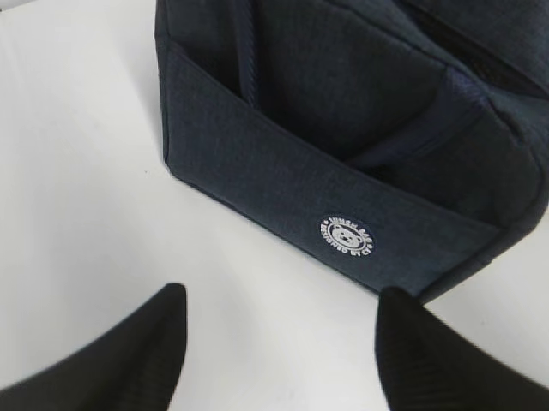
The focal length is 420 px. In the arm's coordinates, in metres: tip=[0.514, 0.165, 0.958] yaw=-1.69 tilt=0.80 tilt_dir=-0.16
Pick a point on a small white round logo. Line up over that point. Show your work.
Small white round logo: pixel (344, 235)
Going straight down, the gripper lands at: (267, 356)
Offset right in the picture: about 0.045 m
Offset up in the picture: about 0.067 m
Picture right, in the arm's axes = (cos(yaw), sin(yaw)) = (cos(-1.69), sin(-1.69)) = (-0.119, -0.993)
Picture up, in the arm's axes = (-sin(yaw), cos(yaw)) = (0.993, -0.119)
Move = offset right * picture right + offset up * picture up = 0.045 * (-0.119, -0.993) + 0.067 * (0.993, -0.119) = (0.061, -0.053) m
Goal = tip + move = (0.514, 0.165) + (0.061, -0.053) = (0.575, 0.112) m
Length of the move = sqrt(0.061^2 + (-0.053)^2) = 0.081 m
Lined up already (within 0.02 m)? 0.081 >= 0.02, so no
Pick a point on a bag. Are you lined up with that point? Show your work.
Bag: pixel (374, 130)
Going straight down, the gripper lands at: (267, 356)
Offset right in the picture: about 0.047 m
Offset up in the picture: about 0.095 m
Picture right, in the arm's axes = (cos(yaw), sin(yaw)) = (cos(-1.69), sin(-1.69)) = (-0.119, -0.993)
Picture up, in the arm's axes = (-sin(yaw), cos(yaw)) = (0.993, -0.119)
Move = offset right * picture right + offset up * picture up = 0.047 * (-0.119, -0.993) + 0.095 * (0.993, -0.119) = (0.089, -0.058) m
Goal = tip + move = (0.514, 0.165) + (0.089, -0.058) = (0.603, 0.107) m
Length of the move = sqrt(0.089^2 + (-0.058)^2) = 0.106 m
Lined up (within 0.02 m)? 0.106 >= 0.02, so no
